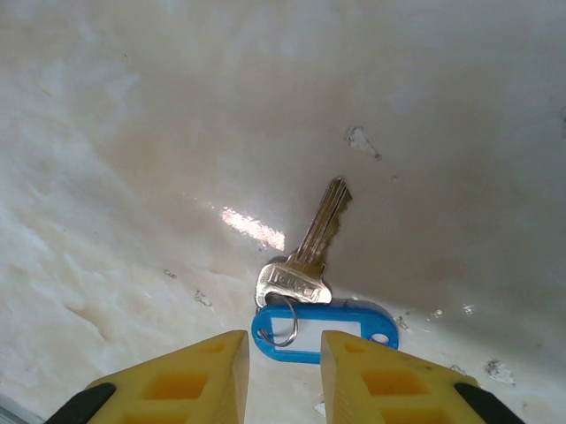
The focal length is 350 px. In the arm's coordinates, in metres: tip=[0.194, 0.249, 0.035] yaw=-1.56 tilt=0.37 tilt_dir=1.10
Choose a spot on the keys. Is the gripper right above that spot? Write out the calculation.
Keys: pixel (312, 247)
Going straight down, the gripper lands at: (308, 303)
Gap right in the picture: about 0.000 m
Gap up in the picture: about 0.020 m
Picture right, in the arm's axes = (cos(yaw), sin(yaw)) = (cos(-1.56), sin(-1.56)) = (0.011, -1.000)
Picture up, in the arm's axes = (-sin(yaw), cos(yaw)) = (1.000, 0.011)
Move = gap right * picture right + gap up * picture up = 0.000 * (0.011, -1.000) + 0.020 * (1.000, 0.011) = (0.020, 0.000) m
Target = tip + move = (0.194, 0.249) + (0.020, 0.000) = (0.214, 0.249) m
Length of the move = sqrt(0.020^2 + 0.000^2) = 0.02000 m
Lined up (within 0.02 m)? 0.02000 >= 0.02, so no
